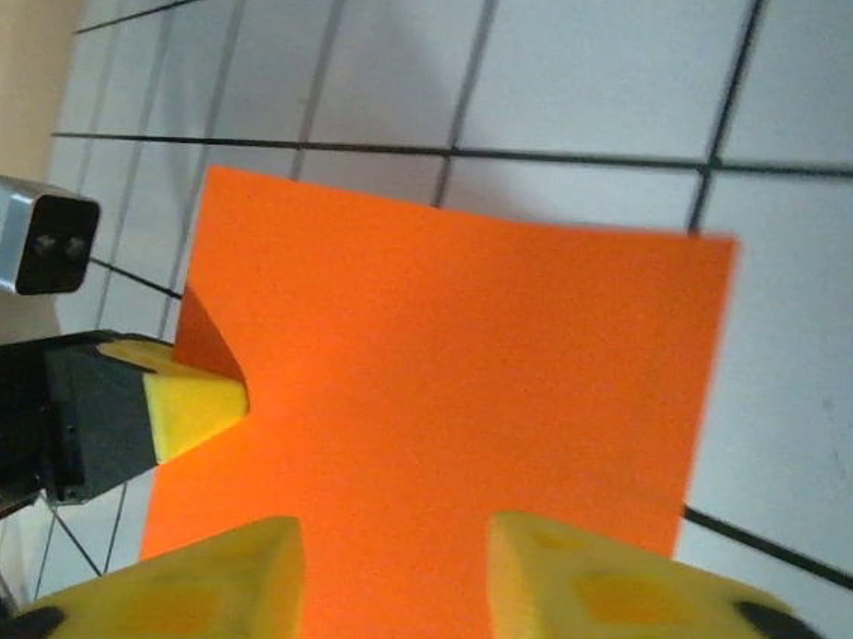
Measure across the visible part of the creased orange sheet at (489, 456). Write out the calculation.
True size ≈ 15.6 cm
Edges: (244, 421), (685, 484)
Apparent size = √((685 - 244)² + (484 - 421)²) = 445 px
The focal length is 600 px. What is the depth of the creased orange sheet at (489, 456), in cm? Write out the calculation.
Depth = focal length × true size / apparent size = 600 × 15.6 / 445 = 21.0 cm
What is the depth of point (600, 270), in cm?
19.5
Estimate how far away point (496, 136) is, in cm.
23.0
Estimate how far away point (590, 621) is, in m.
0.061
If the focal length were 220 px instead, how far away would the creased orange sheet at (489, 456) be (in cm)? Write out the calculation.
Depth = focal length × true size / apparent size = 220 × 15.6 / 445 = 7.7 cm
